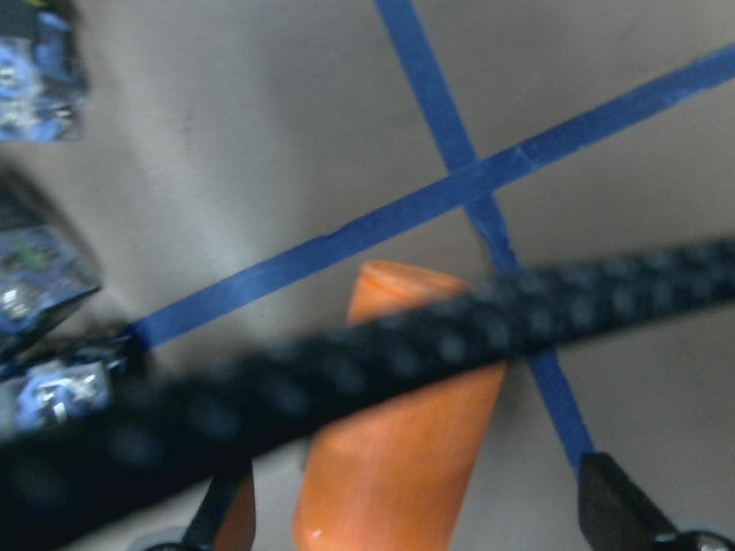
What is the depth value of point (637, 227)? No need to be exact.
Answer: 17 cm
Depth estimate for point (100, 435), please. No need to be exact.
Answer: 15 cm
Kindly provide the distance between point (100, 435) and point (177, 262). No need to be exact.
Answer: 5 cm
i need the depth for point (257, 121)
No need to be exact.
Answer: 16 cm
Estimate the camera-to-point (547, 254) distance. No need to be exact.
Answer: 17 cm
